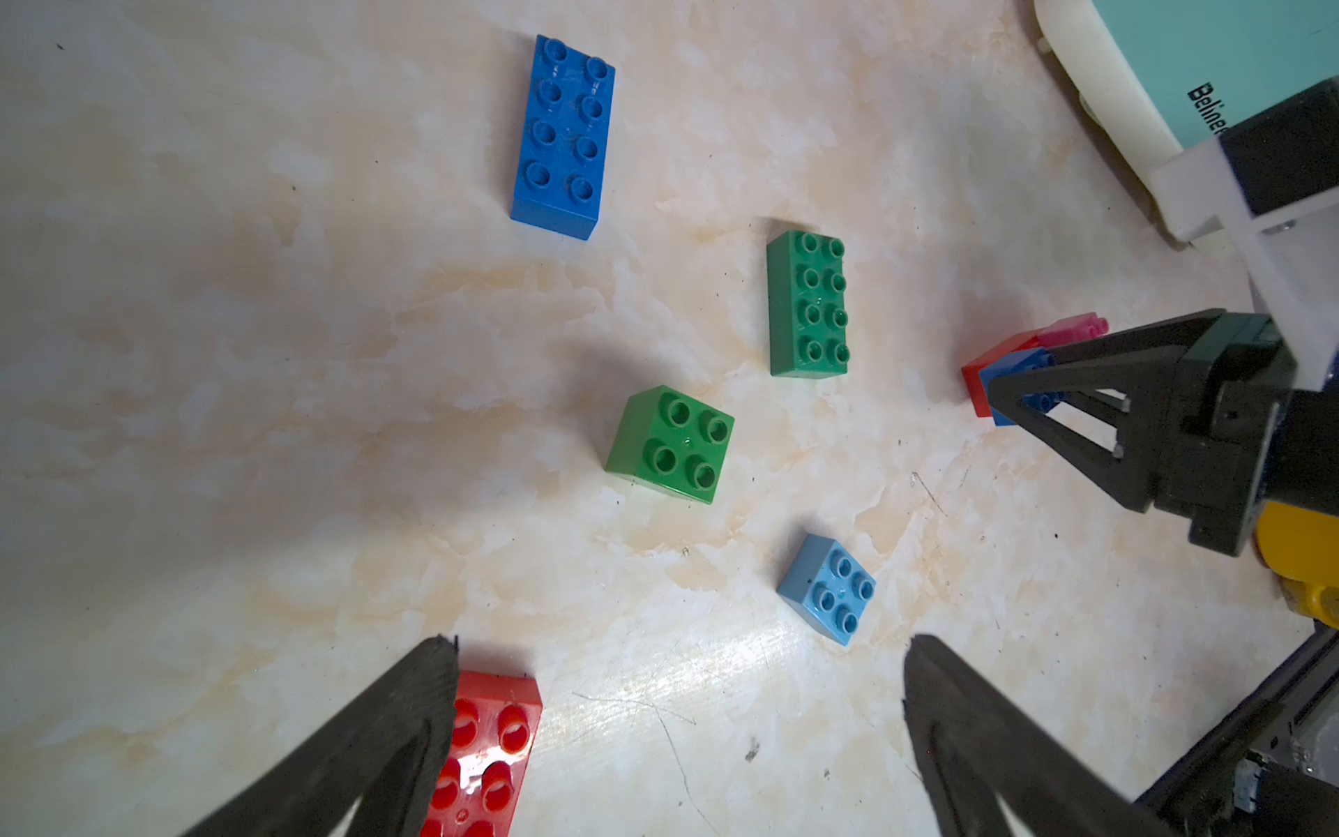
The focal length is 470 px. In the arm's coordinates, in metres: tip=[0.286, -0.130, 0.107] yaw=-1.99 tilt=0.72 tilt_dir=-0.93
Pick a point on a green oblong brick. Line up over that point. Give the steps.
Green oblong brick: at (809, 305)
Going straight down, the gripper lands at: (576, 579)
Error right in the picture ≈ 0.100 m
Error up in the picture ≈ 0.110 m
Picture right, in the arm's axes = (cos(yaw), sin(yaw)) = (cos(-1.99), sin(-1.99)) = (-0.407, -0.913)
Picture up, in the arm's axes = (-sin(yaw), cos(yaw)) = (0.913, -0.407)
Move = error right × picture right + error up × picture up = 0.100 × (-0.407, -0.913) + 0.110 × (0.913, -0.407) = (0.060, -0.136) m
Goal = tip + move = (0.286, -0.130) + (0.060, -0.136) = (0.346, -0.266) m
Distance to move = √(0.060² + (-0.136)²) = 0.149 m
Lined up before the move (within 0.02 m)? 0.149 ≥ 0.02, so no
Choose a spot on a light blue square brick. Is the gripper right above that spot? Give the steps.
Light blue square brick: at (827, 591)
Going straight down, the gripper lands at: (576, 579)
Error right in the picture ≈ 0.105 m
Error up in the picture ≈ -0.009 m
Picture right, in the arm's axes = (cos(yaw), sin(yaw)) = (cos(-1.99), sin(-1.99)) = (-0.407, -0.913)
Picture up, in the arm's axes = (-sin(yaw), cos(yaw)) = (0.913, -0.407)
Move = error right × picture right + error up × picture up = 0.105 × (-0.407, -0.913) + (-0.009) × (0.913, -0.407) = (-0.051, -0.092) m
Goal = tip + move = (0.286, -0.130) + (-0.051, -0.092) = (0.235, -0.222) m
Distance to move = √((-0.051)² + (-0.092)²) = 0.105 m
Lined up (within 0.02 m)? 0.105 ≥ 0.02, so no
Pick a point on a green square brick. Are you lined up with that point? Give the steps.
Green square brick: at (671, 443)
Going straight down, the gripper lands at: (576, 579)
Error right in the picture ≈ 0.024 m
Error up in the picture ≈ 0.048 m
Picture right, in the arm's axes = (cos(yaw), sin(yaw)) = (cos(-1.99), sin(-1.99)) = (-0.407, -0.913)
Picture up, in the arm's axes = (-sin(yaw), cos(yaw)) = (0.913, -0.407)
Move = error right × picture right + error up × picture up = 0.024 × (-0.407, -0.913) + 0.048 × (0.913, -0.407) = (0.034, -0.041) m
Goal = tip + move = (0.286, -0.130) + (0.034, -0.041) = (0.320, -0.171) m
Distance to move = √(0.034² + (-0.041)²) = 0.053 m
Lined up (within 0.02 m)? 0.053 ≥ 0.02, so no
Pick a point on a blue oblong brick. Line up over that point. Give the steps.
Blue oblong brick: at (561, 137)
Going straight down, the gripper lands at: (576, 579)
Error right in the picture ≈ -0.014 m
Error up in the picture ≈ 0.157 m
Picture right, in the arm's axes = (cos(yaw), sin(yaw)) = (cos(-1.99), sin(-1.99)) = (-0.407, -0.913)
Picture up, in the arm's axes = (-sin(yaw), cos(yaw)) = (0.913, -0.407)
Move = error right × picture right + error up × picture up = -0.014 × (-0.407, -0.913) + 0.157 × (0.913, -0.407) = (0.149, -0.051) m
Goal = tip + move = (0.286, -0.130) + (0.149, -0.051) = (0.435, -0.181) m
Distance to move = √(0.149² + (-0.051)²) = 0.157 m
Lined up before the move (within 0.02 m)? 0.157 ≥ 0.02, so no
